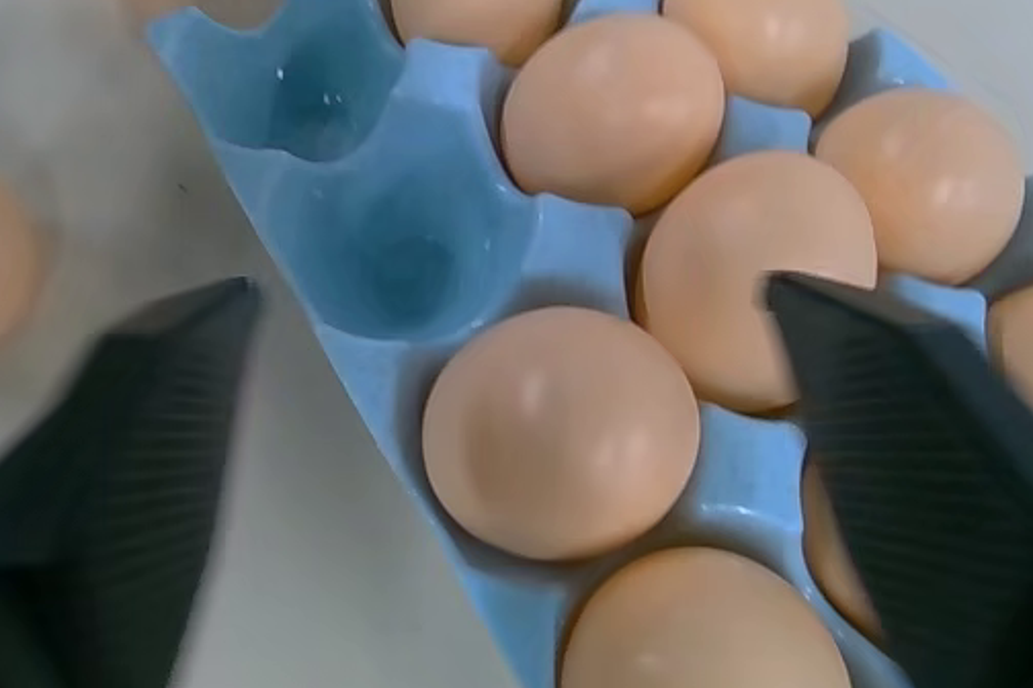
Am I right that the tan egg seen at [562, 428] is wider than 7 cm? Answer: No.
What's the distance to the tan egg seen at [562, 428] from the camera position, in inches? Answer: Around 4.7 in.
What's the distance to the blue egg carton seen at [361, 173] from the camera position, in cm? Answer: Around 16.9 cm.
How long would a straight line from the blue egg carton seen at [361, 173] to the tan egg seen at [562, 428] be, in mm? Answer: Around 75 mm.
